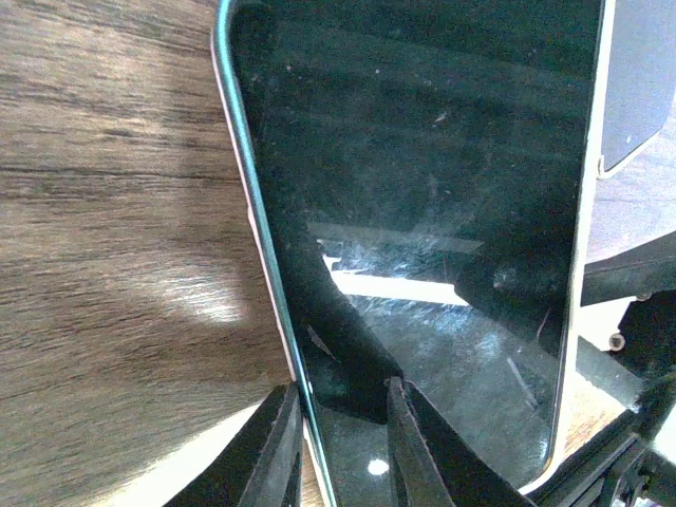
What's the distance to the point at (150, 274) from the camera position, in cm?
7.7 centimeters.
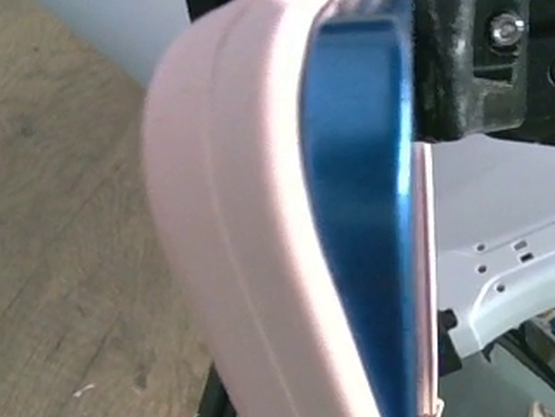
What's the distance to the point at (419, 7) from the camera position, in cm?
9.6 centimeters.
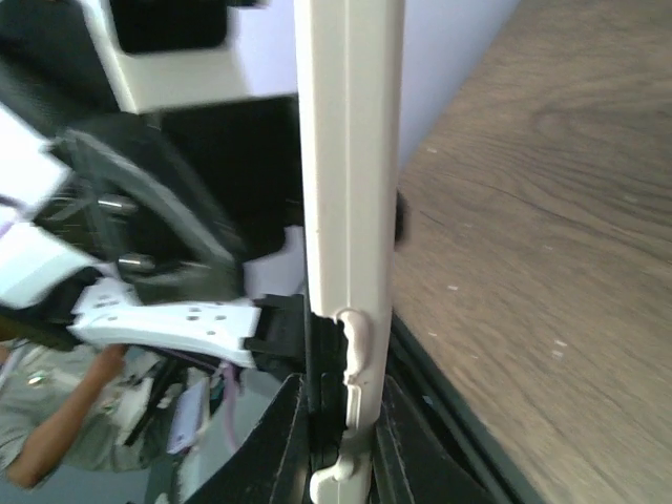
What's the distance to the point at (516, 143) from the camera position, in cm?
47.2 centimeters.
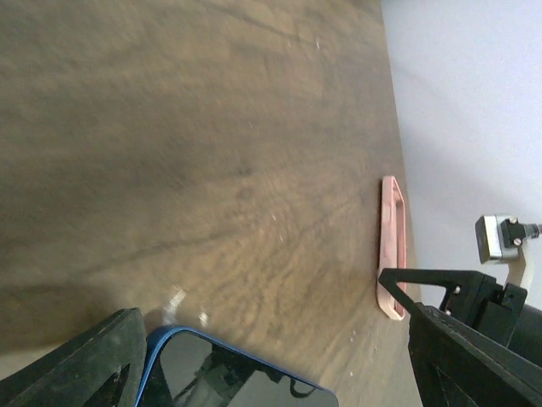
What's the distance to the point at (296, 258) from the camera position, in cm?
19.0 centimeters.
